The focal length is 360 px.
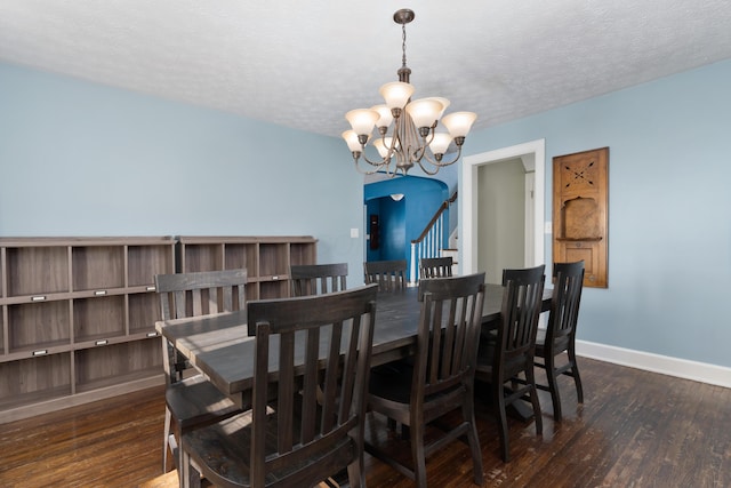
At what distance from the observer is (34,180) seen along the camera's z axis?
2613 millimetres

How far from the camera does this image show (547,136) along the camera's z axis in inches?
144

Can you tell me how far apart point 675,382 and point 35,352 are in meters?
4.60

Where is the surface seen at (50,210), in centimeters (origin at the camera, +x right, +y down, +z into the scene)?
(-233, -25, 267)

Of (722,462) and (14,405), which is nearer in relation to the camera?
(722,462)

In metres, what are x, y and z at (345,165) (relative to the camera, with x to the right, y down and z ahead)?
(-0.25, -0.98, 4.46)

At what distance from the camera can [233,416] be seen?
148cm

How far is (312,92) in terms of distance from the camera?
302 centimetres

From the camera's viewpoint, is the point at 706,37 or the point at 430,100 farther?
the point at 706,37

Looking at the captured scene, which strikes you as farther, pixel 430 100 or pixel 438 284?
pixel 430 100

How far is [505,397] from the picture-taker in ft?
6.71

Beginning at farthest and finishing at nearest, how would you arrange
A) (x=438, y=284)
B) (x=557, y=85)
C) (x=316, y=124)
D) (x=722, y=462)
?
(x=316, y=124), (x=557, y=85), (x=722, y=462), (x=438, y=284)

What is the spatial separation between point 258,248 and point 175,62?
1.60 meters

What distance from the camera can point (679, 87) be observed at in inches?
113

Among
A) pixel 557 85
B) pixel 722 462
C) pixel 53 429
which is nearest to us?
pixel 722 462

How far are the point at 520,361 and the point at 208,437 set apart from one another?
5.30 feet

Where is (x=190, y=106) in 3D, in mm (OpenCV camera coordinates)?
(-1598, -1249, 3285)

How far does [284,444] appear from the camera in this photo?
1.04 meters

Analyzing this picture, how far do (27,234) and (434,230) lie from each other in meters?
4.99

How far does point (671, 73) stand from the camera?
112 inches

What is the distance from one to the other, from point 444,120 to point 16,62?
2934 millimetres

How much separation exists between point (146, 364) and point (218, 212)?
1452mm

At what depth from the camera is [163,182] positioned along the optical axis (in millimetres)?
3166
